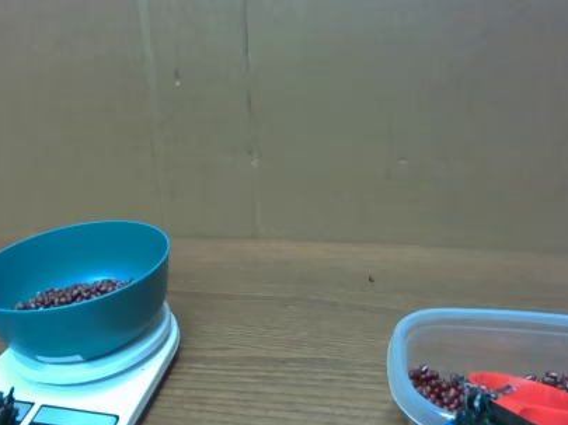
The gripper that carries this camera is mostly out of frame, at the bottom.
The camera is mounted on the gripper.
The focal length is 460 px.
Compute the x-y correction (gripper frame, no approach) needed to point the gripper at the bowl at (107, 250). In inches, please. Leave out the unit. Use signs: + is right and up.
-5.2, -4.7
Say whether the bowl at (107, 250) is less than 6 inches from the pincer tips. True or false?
False
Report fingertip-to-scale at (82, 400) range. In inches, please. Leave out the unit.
11.2
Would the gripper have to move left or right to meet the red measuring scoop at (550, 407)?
right
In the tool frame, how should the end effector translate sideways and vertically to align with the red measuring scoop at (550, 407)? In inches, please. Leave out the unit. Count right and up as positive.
7.3, -4.9
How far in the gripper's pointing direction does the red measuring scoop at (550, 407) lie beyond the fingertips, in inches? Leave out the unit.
5.2
